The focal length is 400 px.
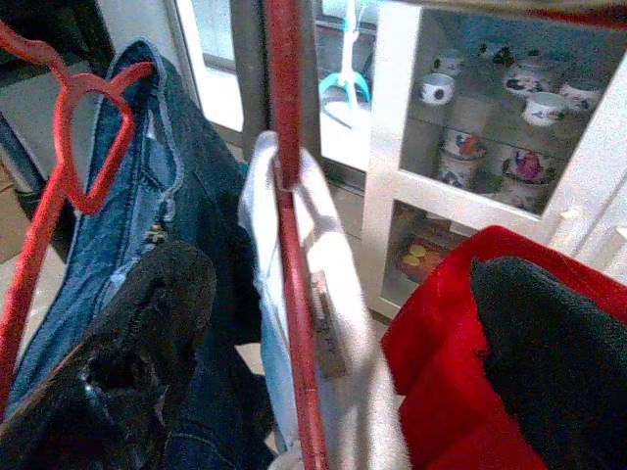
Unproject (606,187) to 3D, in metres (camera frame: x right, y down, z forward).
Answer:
(0.362, -0.055, 0.489)

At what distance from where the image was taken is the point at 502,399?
0.283 ft

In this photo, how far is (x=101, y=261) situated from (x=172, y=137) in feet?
0.35

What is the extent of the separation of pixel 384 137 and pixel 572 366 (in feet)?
1.96

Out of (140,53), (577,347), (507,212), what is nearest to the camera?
(577,347)

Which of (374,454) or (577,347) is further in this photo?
(374,454)

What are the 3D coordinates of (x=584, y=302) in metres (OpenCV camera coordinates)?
(0.049, 0.013, 0.072)

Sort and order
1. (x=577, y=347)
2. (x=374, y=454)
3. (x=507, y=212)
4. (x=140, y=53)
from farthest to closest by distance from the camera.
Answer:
(x=507, y=212)
(x=140, y=53)
(x=374, y=454)
(x=577, y=347)

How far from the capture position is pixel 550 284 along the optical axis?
0.257 feet

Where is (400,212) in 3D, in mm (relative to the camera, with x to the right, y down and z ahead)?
(161, -35, 752)

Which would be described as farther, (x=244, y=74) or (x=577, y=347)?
(x=244, y=74)

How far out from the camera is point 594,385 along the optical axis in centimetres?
6.4

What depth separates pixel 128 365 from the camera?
2.42 inches

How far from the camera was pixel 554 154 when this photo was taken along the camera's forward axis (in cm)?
60.1

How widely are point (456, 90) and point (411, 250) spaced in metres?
0.35

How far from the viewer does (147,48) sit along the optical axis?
9.49 inches

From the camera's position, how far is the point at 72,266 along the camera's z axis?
0.852ft

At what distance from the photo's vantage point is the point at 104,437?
0.186 ft

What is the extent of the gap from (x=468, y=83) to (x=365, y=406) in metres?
0.66

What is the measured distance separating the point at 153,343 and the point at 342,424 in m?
0.09

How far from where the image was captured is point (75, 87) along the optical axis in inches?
6.73
